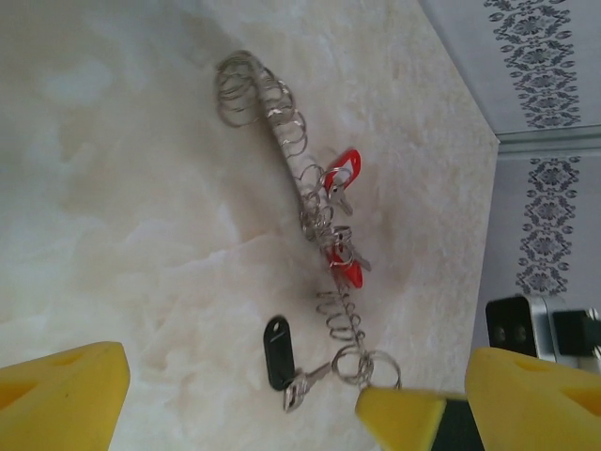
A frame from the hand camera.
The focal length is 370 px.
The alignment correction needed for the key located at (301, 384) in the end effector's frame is 4 mm right and 135 mm down.
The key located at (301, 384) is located 175 mm from the end effector's fingertips.
